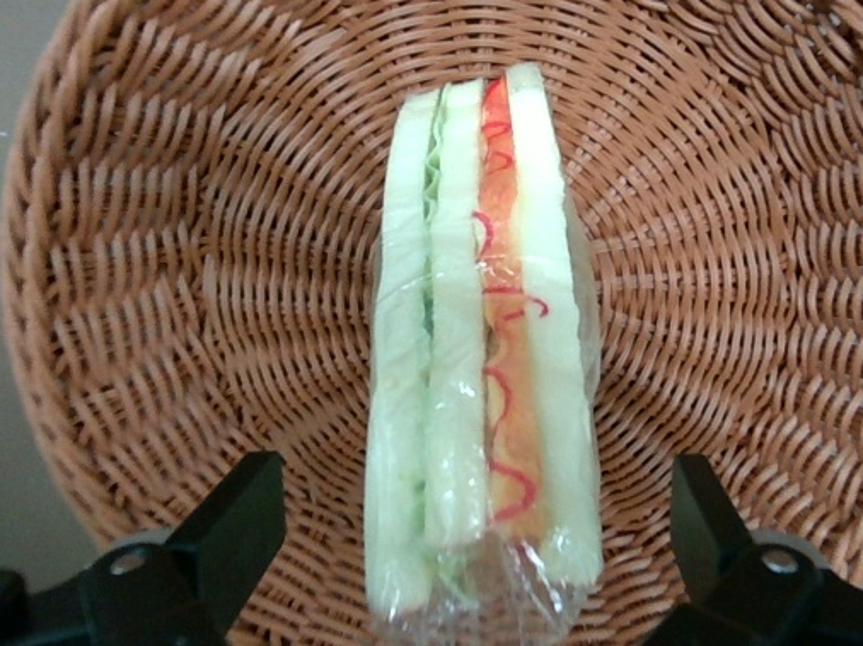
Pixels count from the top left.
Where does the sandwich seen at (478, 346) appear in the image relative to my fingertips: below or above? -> above
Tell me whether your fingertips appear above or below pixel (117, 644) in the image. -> above
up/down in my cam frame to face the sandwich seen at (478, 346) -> up
